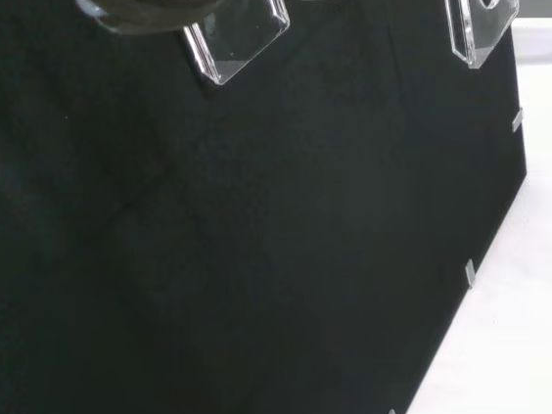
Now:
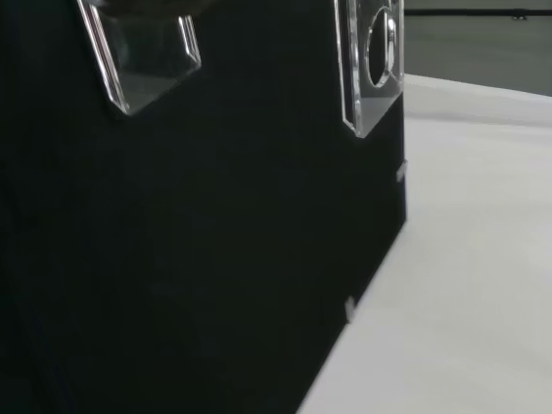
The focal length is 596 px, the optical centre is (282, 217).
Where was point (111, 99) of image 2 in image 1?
[202, 71]
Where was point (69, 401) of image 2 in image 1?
[194, 378]
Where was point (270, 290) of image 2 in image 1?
[383, 257]
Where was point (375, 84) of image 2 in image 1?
[486, 5]
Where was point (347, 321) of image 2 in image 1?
[469, 286]
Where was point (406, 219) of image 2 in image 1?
[526, 173]
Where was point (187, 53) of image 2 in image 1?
[274, 15]
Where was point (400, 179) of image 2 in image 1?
[516, 129]
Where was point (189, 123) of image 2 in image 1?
[283, 88]
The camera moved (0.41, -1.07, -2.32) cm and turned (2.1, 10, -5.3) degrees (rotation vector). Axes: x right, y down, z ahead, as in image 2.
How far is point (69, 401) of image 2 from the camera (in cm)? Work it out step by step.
Same point in image 1: (194, 378)
Lens distortion: small
Corrected for the turn = (194, 378) rotated by (-2.1, -10, 5.3) degrees = (66, 395)
Parallax in y = 395 - 401 = -6 px, too small to triangulate
Depth ≈ 44.5 cm
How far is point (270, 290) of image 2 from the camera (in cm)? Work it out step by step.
Same point in image 1: (383, 257)
Lens distortion: small
Corrected for the turn = (383, 257) rotated by (-2.1, -10, 5.3) degrees = (273, 283)
Parallax in y = 283 - 290 = -7 px, too small to triangulate
Depth ≈ 69.6 cm
